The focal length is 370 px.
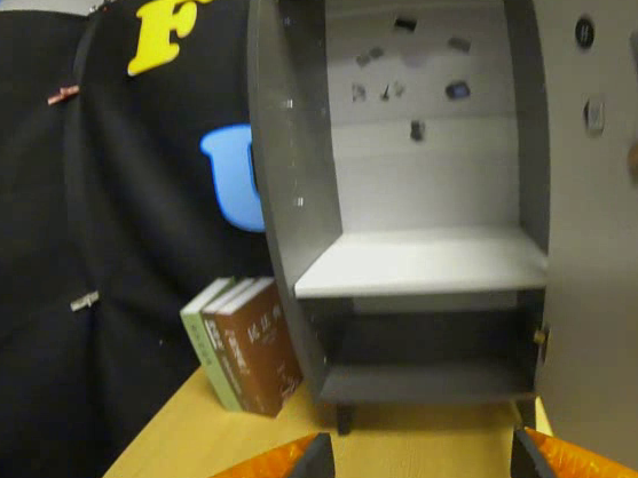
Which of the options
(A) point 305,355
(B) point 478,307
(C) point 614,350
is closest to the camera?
(C) point 614,350

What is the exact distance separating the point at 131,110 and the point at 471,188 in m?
0.824

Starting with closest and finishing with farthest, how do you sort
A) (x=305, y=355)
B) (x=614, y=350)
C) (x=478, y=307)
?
(x=614, y=350), (x=305, y=355), (x=478, y=307)

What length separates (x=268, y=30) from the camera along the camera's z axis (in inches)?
16.37

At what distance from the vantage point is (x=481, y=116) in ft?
2.051

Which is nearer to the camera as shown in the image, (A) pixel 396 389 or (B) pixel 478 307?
(A) pixel 396 389

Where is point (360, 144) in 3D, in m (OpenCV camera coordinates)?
(0.072, -0.213, 0.716)

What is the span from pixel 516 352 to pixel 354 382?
28.7cm

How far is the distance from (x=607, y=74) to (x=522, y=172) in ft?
1.342

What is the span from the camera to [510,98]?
595mm

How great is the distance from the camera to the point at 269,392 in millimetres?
674

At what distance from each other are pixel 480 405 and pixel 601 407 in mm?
370

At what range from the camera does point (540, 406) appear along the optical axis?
0.489 meters

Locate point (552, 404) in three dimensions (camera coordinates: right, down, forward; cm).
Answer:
(29.0, 24.5, 36.9)

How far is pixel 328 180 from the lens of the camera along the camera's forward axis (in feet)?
2.262

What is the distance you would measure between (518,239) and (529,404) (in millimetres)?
326

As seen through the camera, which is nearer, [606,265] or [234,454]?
[606,265]

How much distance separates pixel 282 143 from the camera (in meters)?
0.494

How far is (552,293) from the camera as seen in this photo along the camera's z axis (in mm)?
391

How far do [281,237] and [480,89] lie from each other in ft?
1.580

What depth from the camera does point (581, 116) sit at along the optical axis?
27.9 centimetres

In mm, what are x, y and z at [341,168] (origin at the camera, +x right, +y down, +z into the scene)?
(40, -161, 742)
